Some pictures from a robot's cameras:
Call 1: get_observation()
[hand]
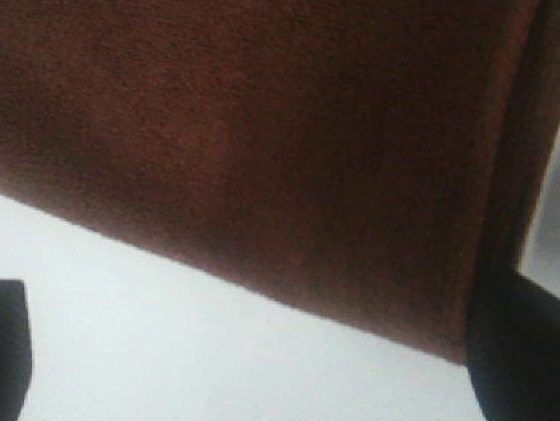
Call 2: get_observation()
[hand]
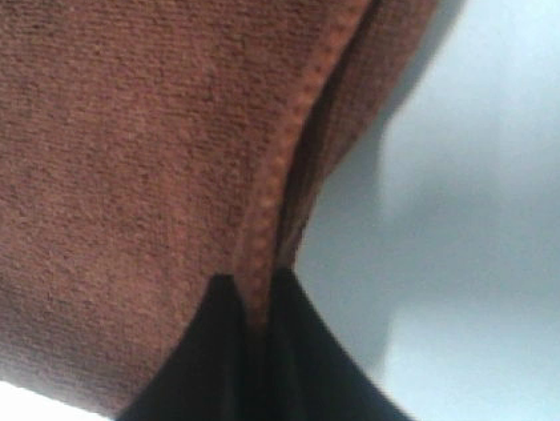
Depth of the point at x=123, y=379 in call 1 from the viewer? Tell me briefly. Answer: I'd estimate 19.9 cm.
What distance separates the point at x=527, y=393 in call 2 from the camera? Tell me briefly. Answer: The point at x=527, y=393 in call 2 sits about 11.8 cm away.
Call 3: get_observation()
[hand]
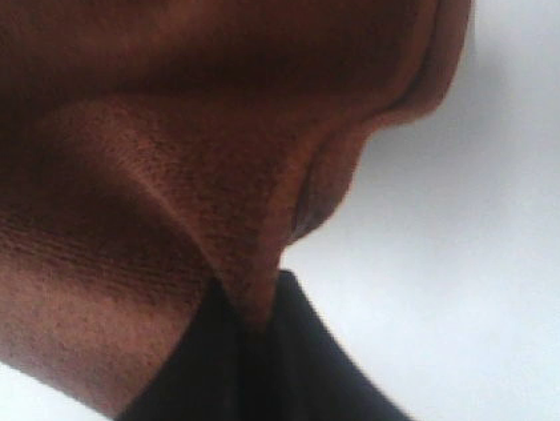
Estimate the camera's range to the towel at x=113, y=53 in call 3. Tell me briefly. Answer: Depth: 19.2 cm.
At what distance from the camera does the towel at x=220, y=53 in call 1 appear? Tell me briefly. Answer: Approximately 13.9 cm.
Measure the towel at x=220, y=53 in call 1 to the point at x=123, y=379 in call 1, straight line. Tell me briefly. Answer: I get 10.7 cm.
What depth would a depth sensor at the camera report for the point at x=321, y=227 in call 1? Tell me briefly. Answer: The depth is 14.2 cm.
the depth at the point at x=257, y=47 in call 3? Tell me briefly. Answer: The depth is 17.5 cm.
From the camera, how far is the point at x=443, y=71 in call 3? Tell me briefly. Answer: Around 16.3 cm.
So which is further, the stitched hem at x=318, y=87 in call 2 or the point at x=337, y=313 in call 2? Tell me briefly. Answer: I think the point at x=337, y=313 in call 2.
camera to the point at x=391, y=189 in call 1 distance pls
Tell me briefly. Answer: About 13.3 cm from the camera.
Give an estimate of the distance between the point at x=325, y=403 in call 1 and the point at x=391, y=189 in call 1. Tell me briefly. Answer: About 6.6 cm apart.
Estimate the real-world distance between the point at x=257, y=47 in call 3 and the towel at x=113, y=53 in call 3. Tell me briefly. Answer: Looks like 4.6 cm.
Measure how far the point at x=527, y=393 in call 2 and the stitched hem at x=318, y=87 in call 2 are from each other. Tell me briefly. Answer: About 6.3 cm.
